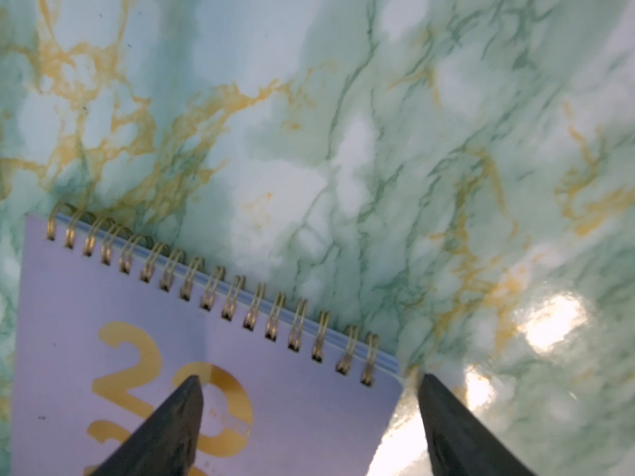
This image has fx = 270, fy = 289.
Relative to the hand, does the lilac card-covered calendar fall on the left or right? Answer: left
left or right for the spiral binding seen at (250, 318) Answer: left
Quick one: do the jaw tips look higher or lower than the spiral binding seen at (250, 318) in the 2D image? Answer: lower
